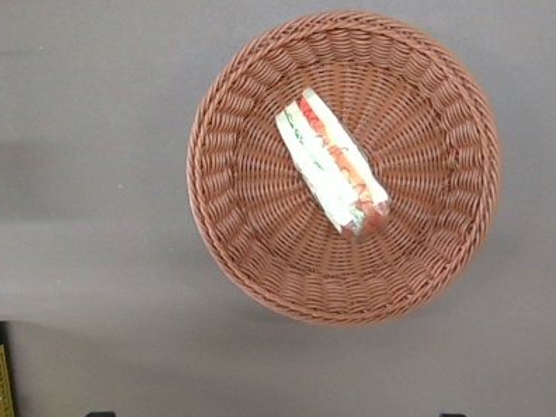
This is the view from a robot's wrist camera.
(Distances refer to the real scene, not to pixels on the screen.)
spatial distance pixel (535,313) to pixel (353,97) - 11.9 inches.
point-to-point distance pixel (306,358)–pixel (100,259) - 9.8 inches.
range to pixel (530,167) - 21.4 inches.
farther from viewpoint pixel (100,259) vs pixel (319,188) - Pixel (100,259).
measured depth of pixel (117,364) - 24.3 inches.
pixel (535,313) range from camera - 22.2 inches.
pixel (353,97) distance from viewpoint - 21.2 inches.
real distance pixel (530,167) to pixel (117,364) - 19.5 inches.
